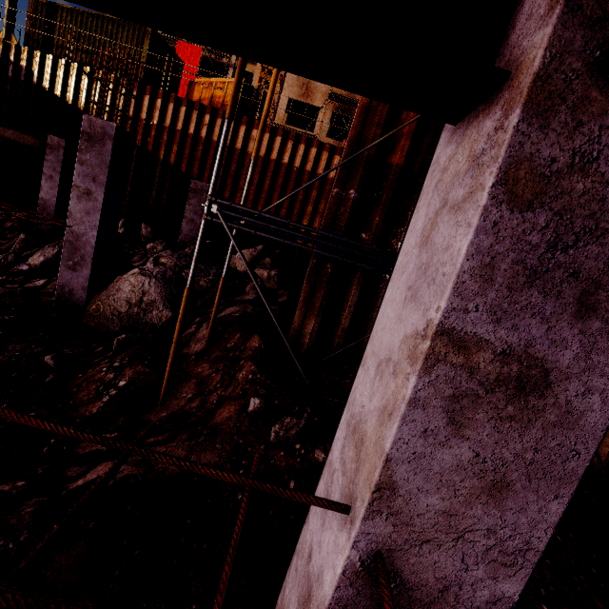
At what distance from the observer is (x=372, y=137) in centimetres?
488

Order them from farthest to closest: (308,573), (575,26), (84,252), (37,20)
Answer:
(37,20) > (84,252) > (308,573) > (575,26)

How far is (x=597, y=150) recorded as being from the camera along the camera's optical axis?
0.78 m

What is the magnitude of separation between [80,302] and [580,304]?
7.35m

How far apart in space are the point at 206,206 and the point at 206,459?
2.72 meters

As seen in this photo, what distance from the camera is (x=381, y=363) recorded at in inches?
48.1

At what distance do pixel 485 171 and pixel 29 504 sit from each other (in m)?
3.68

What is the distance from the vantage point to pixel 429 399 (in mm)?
905

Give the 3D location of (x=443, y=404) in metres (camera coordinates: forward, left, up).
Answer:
(0.91, -0.42, -0.30)

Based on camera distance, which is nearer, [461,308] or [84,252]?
[461,308]

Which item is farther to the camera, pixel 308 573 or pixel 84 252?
pixel 84 252

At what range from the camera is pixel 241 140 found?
12.4 meters

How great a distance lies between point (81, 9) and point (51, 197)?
30.3 ft

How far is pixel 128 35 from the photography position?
1288 centimetres

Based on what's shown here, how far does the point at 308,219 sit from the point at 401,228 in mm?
8170

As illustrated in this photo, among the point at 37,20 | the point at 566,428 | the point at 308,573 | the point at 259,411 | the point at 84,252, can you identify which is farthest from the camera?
the point at 37,20

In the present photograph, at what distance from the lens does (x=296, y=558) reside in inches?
64.5

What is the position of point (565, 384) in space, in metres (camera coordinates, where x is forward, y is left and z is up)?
(0.89, -0.76, -0.23)

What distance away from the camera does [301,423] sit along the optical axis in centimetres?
326

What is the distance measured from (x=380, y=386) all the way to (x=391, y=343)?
17cm

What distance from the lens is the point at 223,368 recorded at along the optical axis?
4.55 metres

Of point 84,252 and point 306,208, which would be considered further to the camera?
point 306,208

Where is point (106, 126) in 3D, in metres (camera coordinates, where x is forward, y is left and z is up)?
(5.47, 3.56, 3.20)
